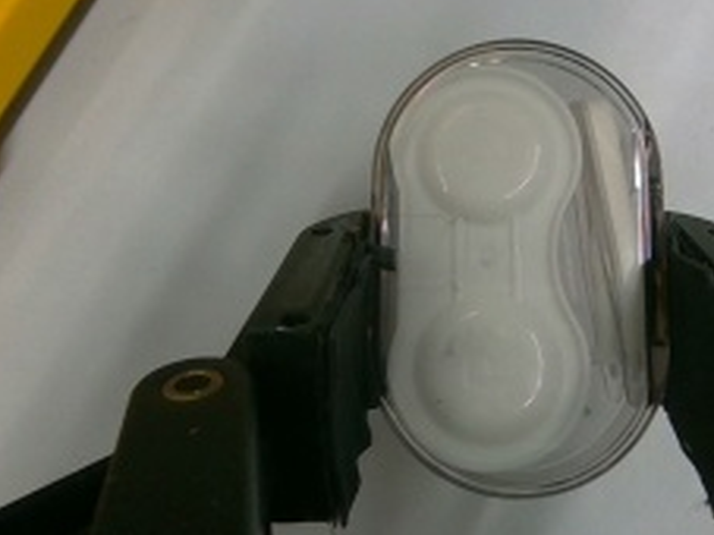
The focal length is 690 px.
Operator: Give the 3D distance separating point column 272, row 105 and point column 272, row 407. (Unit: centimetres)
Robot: 11.0
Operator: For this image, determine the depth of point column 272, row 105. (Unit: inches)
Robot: 6.8
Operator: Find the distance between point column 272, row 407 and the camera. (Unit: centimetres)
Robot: 7.8
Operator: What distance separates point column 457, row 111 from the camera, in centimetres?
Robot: 9.3
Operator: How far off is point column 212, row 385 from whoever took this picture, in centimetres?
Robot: 7.4
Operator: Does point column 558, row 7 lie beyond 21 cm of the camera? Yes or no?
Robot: no
